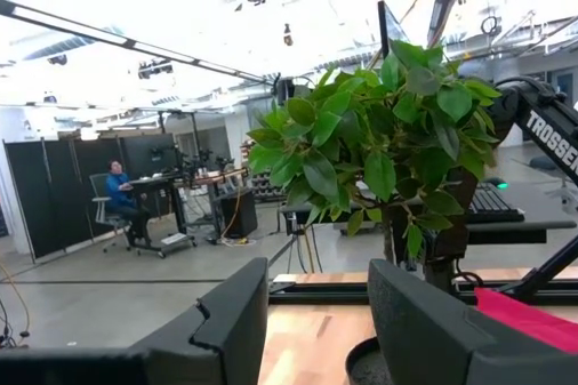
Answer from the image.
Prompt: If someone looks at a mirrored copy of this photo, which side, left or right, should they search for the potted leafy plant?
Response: left

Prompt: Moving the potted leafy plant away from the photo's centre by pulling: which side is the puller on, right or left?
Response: right

